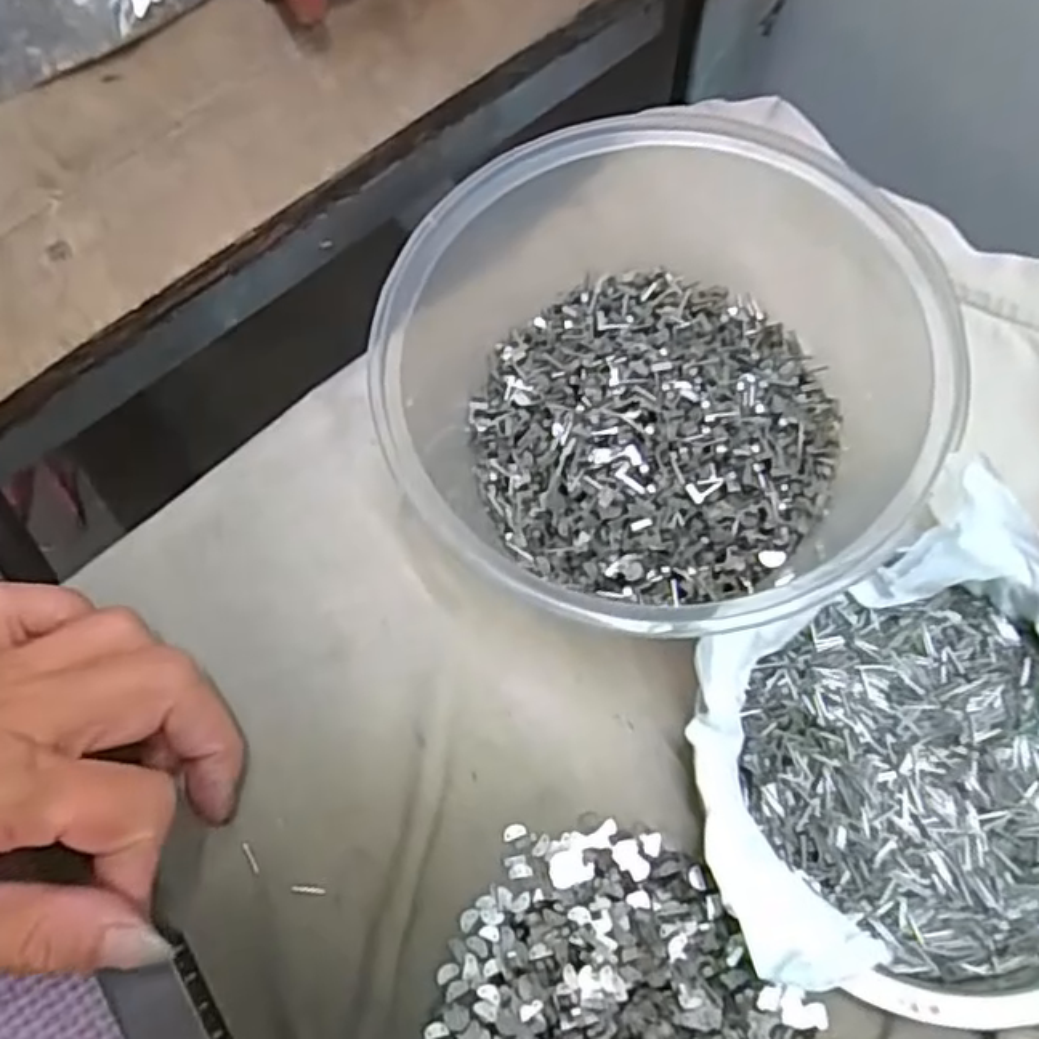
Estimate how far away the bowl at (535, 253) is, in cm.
24.6
